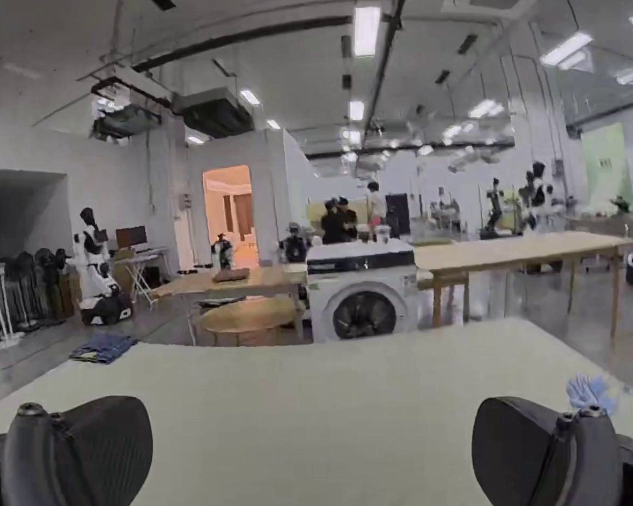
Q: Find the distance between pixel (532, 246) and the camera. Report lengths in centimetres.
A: 172.3
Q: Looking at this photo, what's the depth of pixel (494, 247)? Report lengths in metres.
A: 1.890
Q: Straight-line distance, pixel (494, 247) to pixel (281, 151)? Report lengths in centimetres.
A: 535.6
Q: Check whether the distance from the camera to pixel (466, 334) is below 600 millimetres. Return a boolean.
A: false
